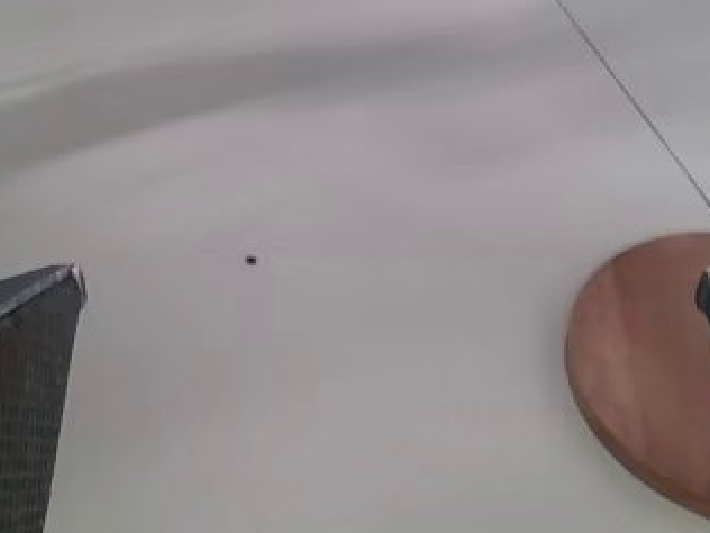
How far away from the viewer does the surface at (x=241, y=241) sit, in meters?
0.437
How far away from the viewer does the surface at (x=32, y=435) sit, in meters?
0.082
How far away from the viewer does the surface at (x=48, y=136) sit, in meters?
0.496
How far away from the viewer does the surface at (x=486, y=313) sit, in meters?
0.408
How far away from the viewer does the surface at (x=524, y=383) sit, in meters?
0.383
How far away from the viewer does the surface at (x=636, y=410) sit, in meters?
0.363
